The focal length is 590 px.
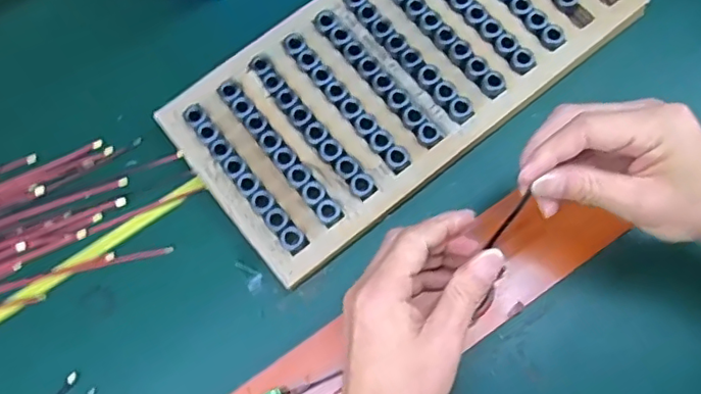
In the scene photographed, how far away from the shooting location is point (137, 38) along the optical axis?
1.720 ft

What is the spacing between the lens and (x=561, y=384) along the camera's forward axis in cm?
39.9

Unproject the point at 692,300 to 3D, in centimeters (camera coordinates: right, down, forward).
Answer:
(24.2, 7.3, 39.7)

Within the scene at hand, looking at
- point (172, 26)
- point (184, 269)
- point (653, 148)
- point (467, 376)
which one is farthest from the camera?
point (172, 26)

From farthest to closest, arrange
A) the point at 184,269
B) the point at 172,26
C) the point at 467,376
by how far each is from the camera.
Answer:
the point at 172,26 > the point at 184,269 > the point at 467,376

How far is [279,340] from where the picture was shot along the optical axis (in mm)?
431

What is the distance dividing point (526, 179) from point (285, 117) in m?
0.195

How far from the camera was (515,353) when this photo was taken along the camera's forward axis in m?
0.408

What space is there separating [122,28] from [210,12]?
0.079m

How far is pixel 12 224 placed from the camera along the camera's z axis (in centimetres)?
47.1

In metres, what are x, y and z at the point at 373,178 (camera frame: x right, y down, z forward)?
(0.019, -0.014, 0.431)

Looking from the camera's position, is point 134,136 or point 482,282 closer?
point 482,282

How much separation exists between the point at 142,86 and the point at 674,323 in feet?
1.482

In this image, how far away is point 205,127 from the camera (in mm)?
449

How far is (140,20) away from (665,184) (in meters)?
0.441

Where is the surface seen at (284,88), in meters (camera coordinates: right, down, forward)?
(-0.049, -0.082, 0.453)

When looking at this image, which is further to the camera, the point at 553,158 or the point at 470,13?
the point at 470,13

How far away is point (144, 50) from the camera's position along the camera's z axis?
0.520 meters

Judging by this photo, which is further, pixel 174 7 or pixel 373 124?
pixel 174 7

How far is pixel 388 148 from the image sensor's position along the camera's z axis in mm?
430

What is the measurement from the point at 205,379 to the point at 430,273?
0.580ft

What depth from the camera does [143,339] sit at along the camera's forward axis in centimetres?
43.7

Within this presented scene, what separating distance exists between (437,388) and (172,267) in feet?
0.742
